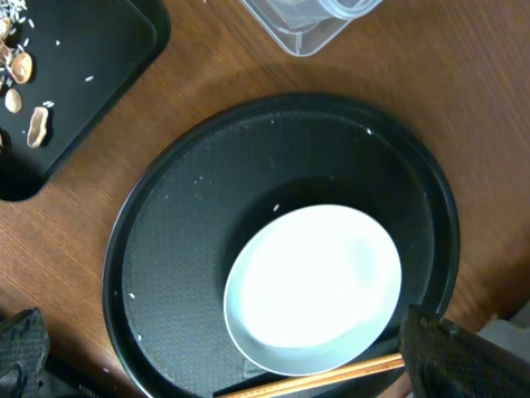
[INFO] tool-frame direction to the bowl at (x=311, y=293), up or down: down
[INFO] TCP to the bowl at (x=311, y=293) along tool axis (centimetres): 22.6
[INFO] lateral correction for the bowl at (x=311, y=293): right
